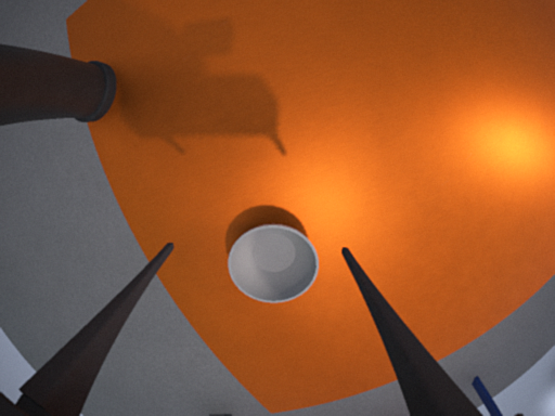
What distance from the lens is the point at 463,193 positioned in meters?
0.297

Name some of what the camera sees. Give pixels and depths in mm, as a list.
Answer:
- bowl (273, 263): 323 mm

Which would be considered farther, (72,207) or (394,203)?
(72,207)

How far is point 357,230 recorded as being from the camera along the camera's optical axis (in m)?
0.313

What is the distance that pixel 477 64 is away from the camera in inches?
9.31

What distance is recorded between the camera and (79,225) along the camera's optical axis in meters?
1.001

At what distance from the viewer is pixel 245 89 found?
0.856 ft

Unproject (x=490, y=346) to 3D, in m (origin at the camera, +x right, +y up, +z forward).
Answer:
(1.991, -1.292, 1.373)

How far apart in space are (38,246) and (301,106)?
1.852 meters

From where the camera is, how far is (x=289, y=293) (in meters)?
0.304

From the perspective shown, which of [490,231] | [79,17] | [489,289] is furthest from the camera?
[489,289]

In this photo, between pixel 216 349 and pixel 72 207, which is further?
pixel 72 207

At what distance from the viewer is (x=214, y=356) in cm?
125.1

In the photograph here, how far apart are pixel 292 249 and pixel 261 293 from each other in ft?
0.231

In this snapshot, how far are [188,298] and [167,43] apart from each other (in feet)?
1.213

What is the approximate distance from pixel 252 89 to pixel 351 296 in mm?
323

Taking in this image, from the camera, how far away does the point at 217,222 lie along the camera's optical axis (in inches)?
12.19

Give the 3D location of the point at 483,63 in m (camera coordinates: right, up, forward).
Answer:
(0.326, 0.229, 0.234)
